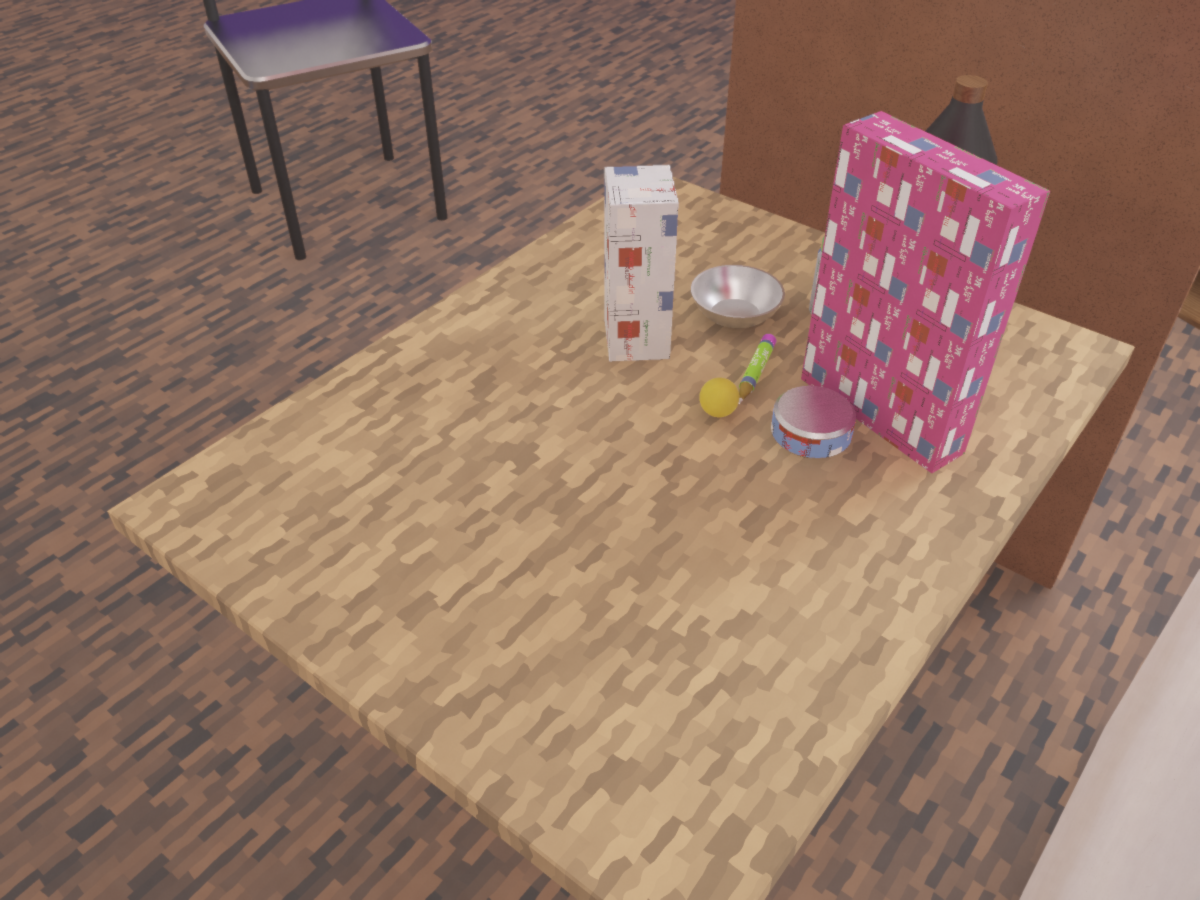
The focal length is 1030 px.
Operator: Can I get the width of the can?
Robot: 8.2 cm
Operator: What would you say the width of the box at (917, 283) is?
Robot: 19.7 cm
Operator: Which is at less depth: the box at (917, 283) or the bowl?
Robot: The box
